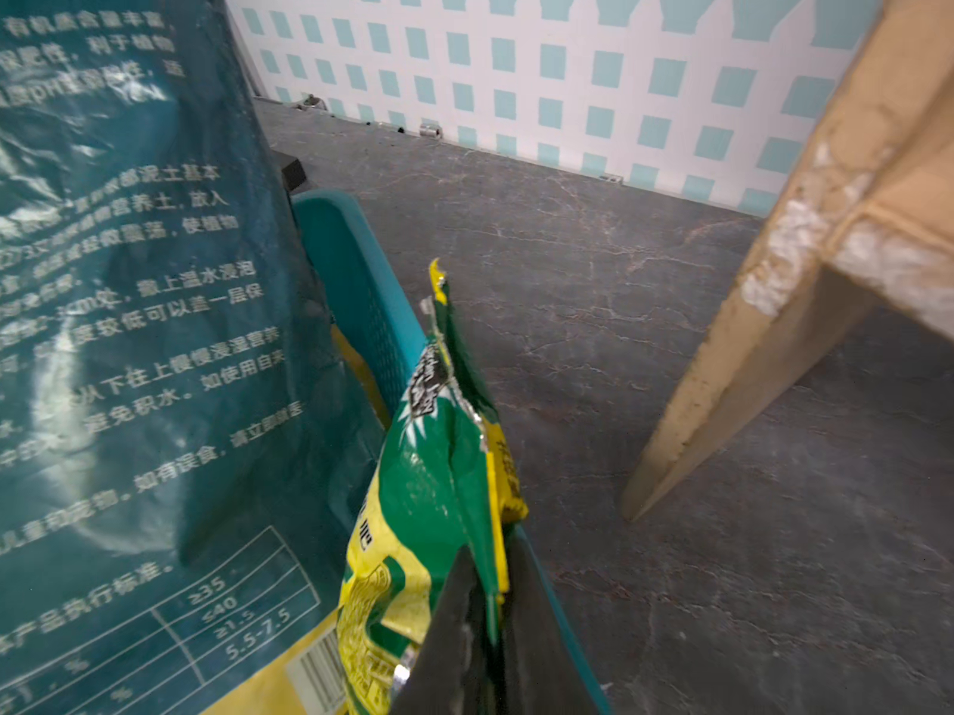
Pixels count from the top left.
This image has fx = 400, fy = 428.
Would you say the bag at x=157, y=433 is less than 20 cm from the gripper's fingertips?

yes

